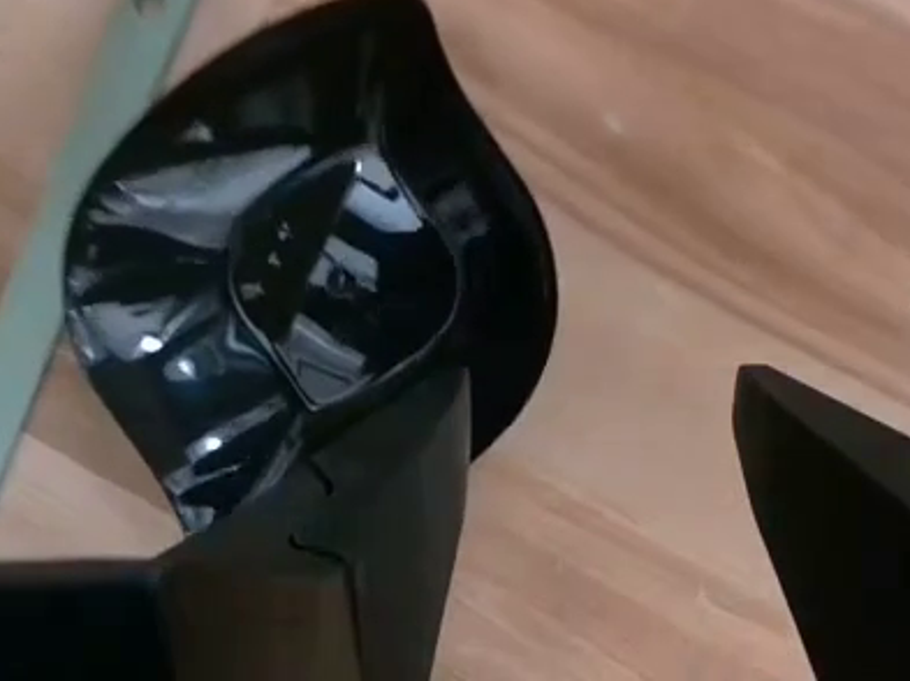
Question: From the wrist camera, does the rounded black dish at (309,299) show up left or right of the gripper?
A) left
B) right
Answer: A

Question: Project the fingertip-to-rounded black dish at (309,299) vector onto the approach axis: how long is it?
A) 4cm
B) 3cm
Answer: A

